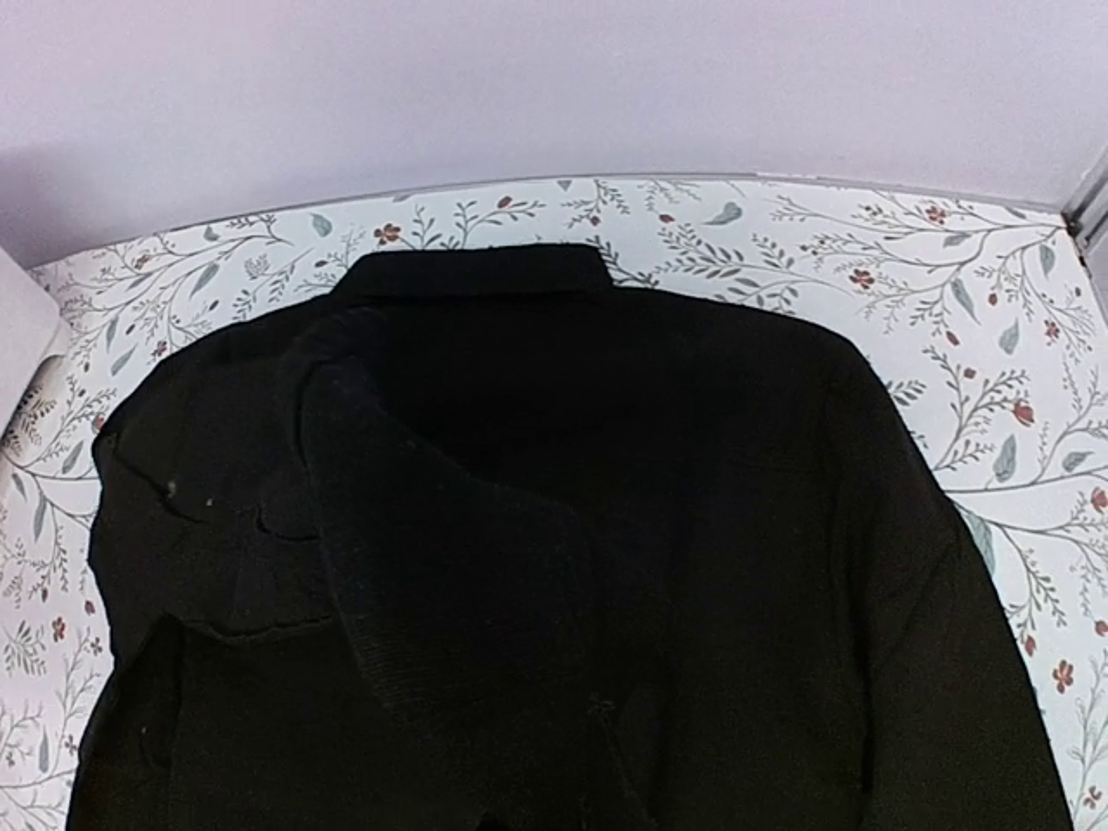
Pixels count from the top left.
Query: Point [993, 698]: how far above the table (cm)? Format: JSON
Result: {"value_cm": 3.7}
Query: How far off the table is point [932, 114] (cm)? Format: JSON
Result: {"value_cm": 5.4}
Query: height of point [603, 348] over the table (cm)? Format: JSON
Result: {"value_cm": 2.3}
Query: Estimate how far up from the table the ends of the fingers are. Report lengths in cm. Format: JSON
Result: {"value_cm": 16.8}
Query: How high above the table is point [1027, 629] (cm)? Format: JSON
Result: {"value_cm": 0.0}
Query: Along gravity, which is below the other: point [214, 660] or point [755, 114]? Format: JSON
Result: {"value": "point [214, 660]"}
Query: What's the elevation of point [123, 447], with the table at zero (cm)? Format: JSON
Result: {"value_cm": 5.9}
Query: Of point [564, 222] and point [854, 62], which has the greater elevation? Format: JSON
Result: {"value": "point [854, 62]"}
